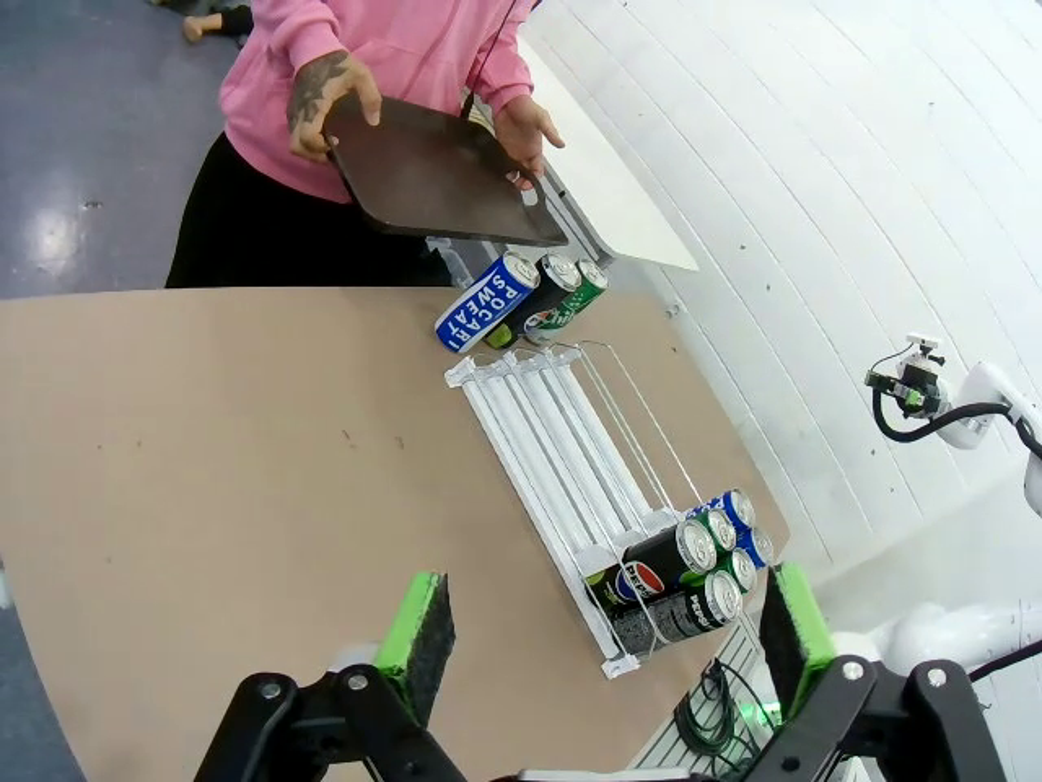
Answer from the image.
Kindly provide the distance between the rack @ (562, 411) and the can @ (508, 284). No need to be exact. Approx. 8in
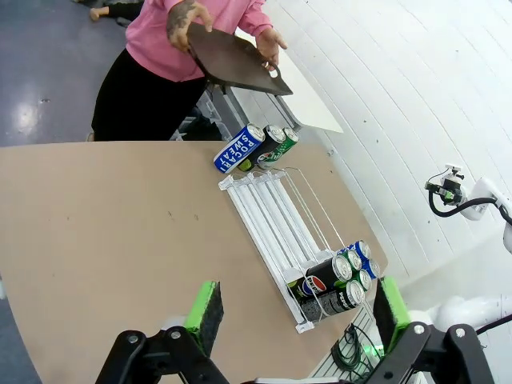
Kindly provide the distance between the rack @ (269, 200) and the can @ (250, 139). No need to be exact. Approx. 7in
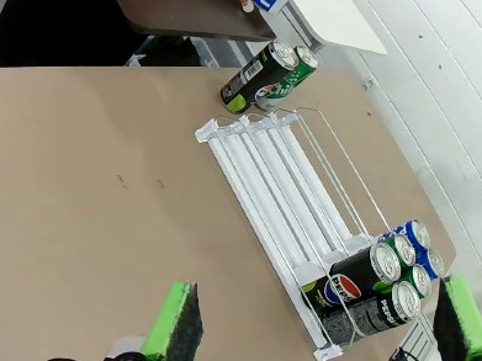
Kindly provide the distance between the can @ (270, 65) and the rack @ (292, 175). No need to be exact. Approx. 7in
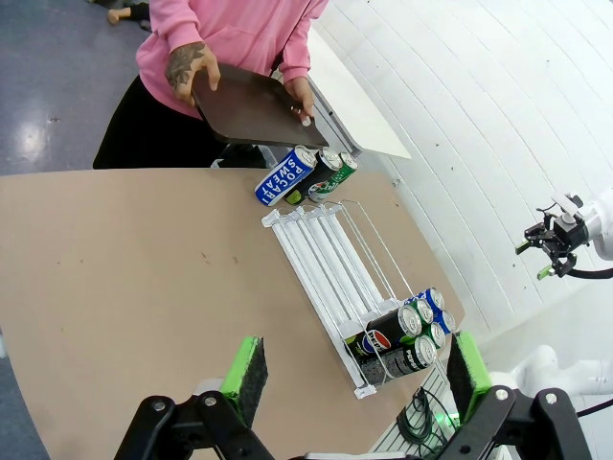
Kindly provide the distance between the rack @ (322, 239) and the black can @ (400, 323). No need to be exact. Approx. 11in
